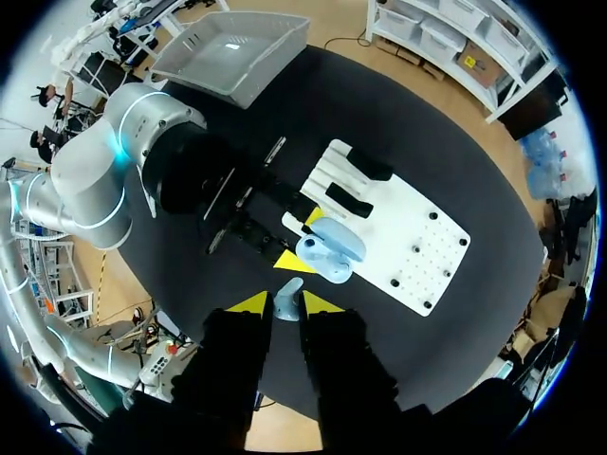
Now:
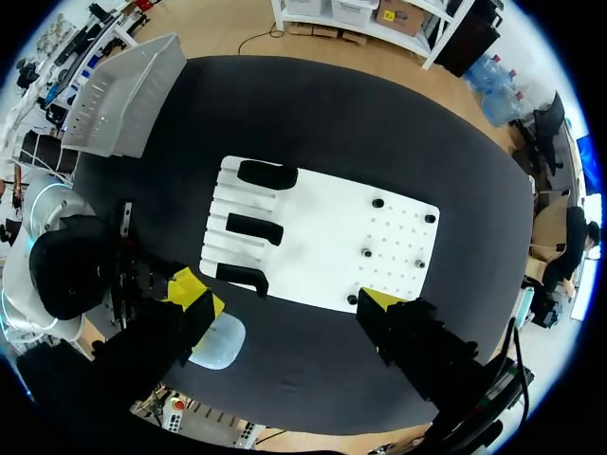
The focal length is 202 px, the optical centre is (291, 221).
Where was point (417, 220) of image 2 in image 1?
[454, 240]
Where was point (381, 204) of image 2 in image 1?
[435, 217]
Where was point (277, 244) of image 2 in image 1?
[365, 217]
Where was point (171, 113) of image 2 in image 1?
[286, 84]
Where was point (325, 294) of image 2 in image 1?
[377, 271]
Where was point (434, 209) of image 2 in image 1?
[467, 237]
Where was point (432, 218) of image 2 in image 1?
[464, 242]
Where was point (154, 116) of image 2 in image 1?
[269, 79]
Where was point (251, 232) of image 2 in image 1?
[344, 203]
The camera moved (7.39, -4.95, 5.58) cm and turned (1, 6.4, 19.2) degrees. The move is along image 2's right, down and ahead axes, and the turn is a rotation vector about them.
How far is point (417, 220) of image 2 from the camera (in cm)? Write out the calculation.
Match in image 1: (454, 240)
Lens distortion: too large to triangulate
Depth ≈ 22.2 cm
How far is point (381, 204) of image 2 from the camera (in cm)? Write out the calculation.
Match in image 1: (435, 217)
Lens distortion: too large to triangulate
Depth ≈ 21.8 cm
